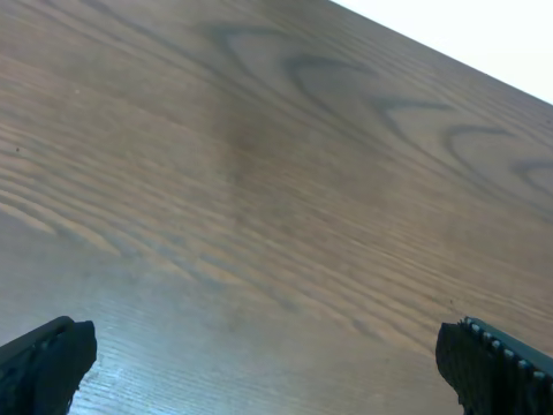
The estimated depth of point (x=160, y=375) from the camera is 34 cm.
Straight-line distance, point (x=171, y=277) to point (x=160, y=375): 9 cm.
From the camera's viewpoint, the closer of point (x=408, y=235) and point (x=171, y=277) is point (x=171, y=277).
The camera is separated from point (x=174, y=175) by 37 cm.
